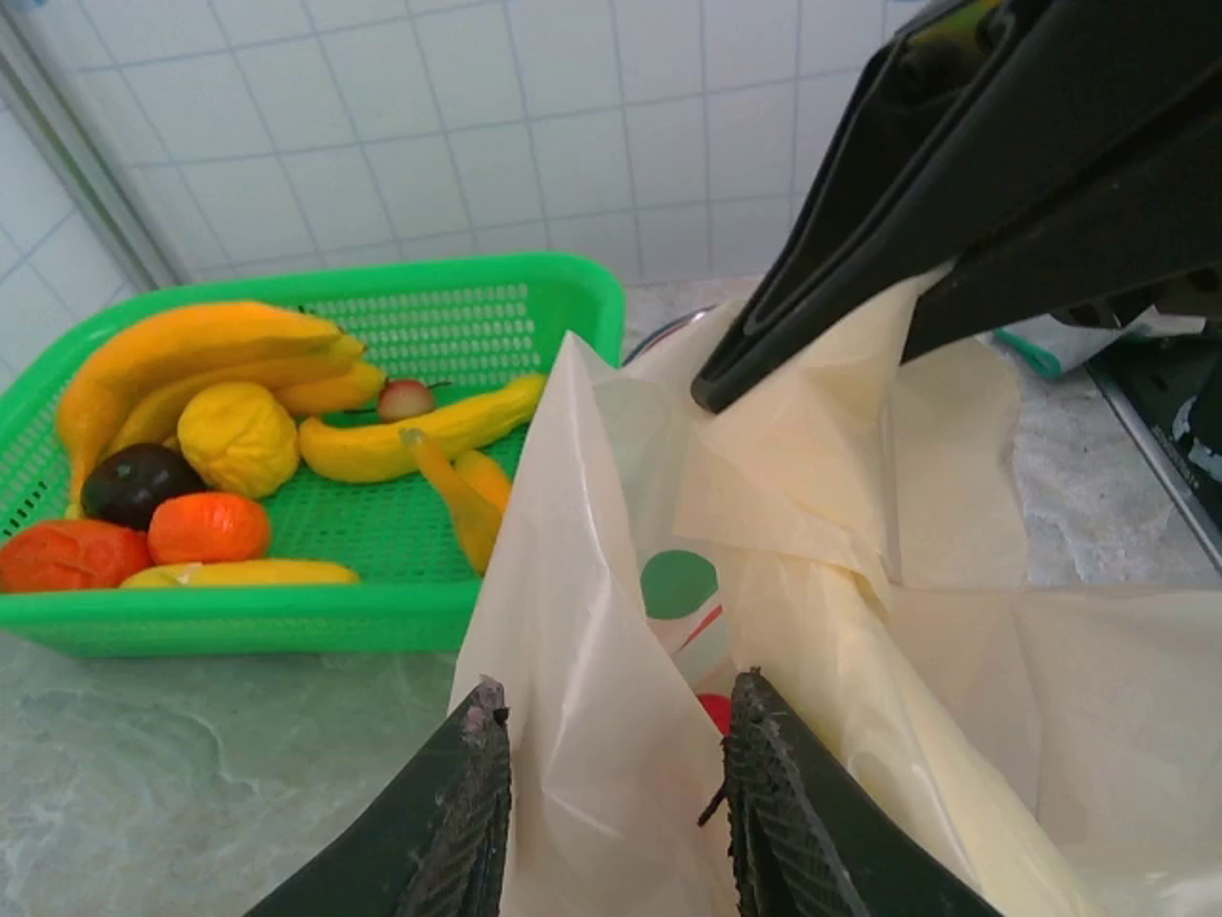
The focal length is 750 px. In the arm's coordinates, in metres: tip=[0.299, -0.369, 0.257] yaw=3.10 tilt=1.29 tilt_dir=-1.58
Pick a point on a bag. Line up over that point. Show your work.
Bag: at (573, 574)
Where the gripper would land: (623, 735)
Gap right in the image ≈ -0.005 m
Gap up in the image ≈ 0.018 m
Image right, in the arm's axes = (cos(yaw), sin(yaw)) = (cos(3.10), sin(3.10)) = (-0.999, 0.042)
Image up, in the arm's axes = (-sin(yaw), cos(yaw)) = (-0.042, -0.999)
Move = gap right × image right + gap up × image up = -0.005 × (-0.999, 0.042) + 0.018 × (-0.042, -0.999) = (0.004, -0.018) m
Target = tip + move = (0.299, -0.369) + (0.004, -0.018) = (0.303, -0.387) m
Distance to move = √(0.004² + (-0.018)²) = 0.018 m
Lined up to begin with (within 0.02 m)? 0.018 < 0.02, so yes
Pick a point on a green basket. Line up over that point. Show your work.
Green basket: at (287, 616)
Where the gripper would land: (623, 735)
Gap right in the image ≈ -0.159 m
Gap up in the image ≈ 0.134 m
Image right, in the arm's axes = (cos(yaw), sin(yaw)) = (cos(3.10), sin(3.10)) = (-0.999, 0.042)
Image up, in the arm's axes = (-sin(yaw), cos(yaw)) = (-0.042, -0.999)
Move = gap right × image right + gap up × image up = -0.159 × (-0.999, 0.042) + 0.134 × (-0.042, -0.999) = (0.153, -0.141) m
Target = tip + move = (0.299, -0.369) + (0.153, -0.141) = (0.452, -0.510) m
Distance to move = √(0.153² + (-0.141)²) = 0.208 m
Lined up to begin with (within 0.02 m)? 0.208 ≥ 0.02, so no
